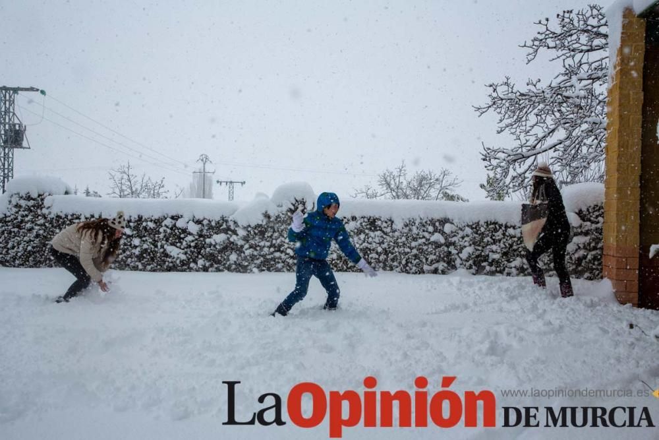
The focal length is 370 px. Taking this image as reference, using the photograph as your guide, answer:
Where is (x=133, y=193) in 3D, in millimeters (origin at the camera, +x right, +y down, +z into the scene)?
(-18466, -2483, 34656)

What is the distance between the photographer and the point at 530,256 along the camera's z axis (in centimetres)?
562

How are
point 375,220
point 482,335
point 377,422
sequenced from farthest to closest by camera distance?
1. point 375,220
2. point 482,335
3. point 377,422

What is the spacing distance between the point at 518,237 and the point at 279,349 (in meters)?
5.88

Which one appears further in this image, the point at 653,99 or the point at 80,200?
the point at 80,200

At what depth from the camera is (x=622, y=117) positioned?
16.9ft

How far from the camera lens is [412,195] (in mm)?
33562

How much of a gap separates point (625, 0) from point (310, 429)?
22.4 ft

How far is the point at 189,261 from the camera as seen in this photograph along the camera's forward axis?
7.95 metres

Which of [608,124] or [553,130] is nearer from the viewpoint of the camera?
[608,124]

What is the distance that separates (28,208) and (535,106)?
13.1m

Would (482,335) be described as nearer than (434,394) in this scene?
No

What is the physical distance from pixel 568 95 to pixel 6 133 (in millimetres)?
21395

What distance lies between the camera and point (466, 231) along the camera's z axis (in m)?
7.41

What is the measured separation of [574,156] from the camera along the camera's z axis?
1027 centimetres

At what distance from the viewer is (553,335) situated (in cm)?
360

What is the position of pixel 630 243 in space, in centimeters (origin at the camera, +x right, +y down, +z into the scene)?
(420, 33, 514)

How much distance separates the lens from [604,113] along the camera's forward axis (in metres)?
10.2

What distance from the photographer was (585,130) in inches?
391

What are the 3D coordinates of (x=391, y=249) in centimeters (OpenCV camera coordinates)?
(129, 62, 771)

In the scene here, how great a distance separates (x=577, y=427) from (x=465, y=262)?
5.36m

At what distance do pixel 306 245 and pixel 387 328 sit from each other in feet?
4.44

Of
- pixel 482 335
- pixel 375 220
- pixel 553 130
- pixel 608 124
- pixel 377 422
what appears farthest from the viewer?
pixel 553 130
